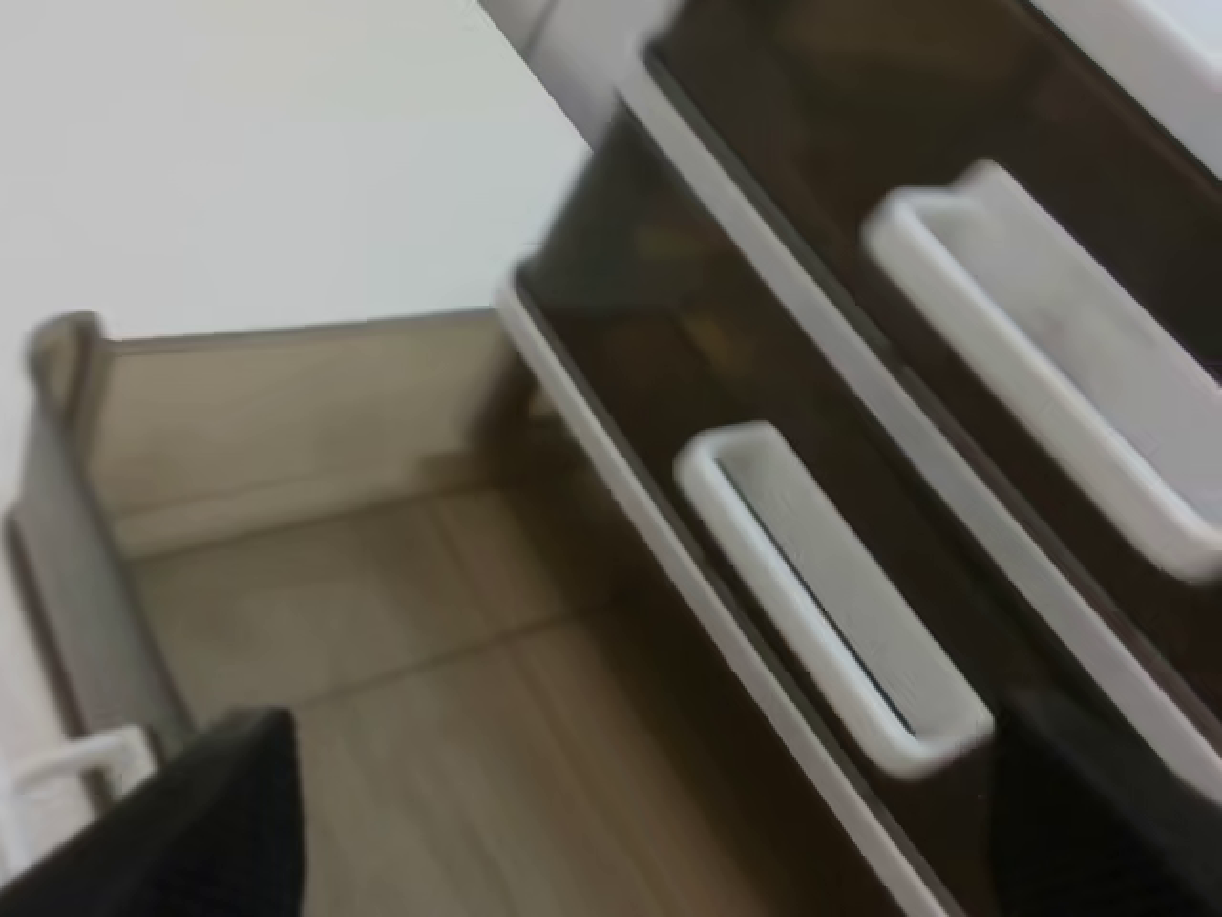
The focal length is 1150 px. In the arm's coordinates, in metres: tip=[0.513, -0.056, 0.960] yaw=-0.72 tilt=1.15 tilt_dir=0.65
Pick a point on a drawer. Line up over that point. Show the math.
Drawer: pixel (384, 629)
Spot straight below the gripper: below the picture
Gap right in the picture ≈ 0.019 m
Gap up in the picture ≈ 0.172 m
Picture right, in the arm's axes = (cos(yaw), sin(yaw)) = (cos(-0.72), sin(-0.72)) = (0.752, -0.659)
Picture up, in the arm's axes = (-sin(yaw), cos(yaw)) = (0.659, 0.752)
Move = gap right × picture right + gap up × picture up = 0.019 × (0.752, -0.659) + 0.172 × (0.659, 0.752) = (0.128, 0.117) m
New position = tip + move = (0.513, -0.056) + (0.128, 0.117) = (0.641, 0.061) m
Length of the move = √(0.128² + 0.117²) = 0.173 m
Already lined up (within 0.02 m)? 0.173 ≥ 0.02, so no
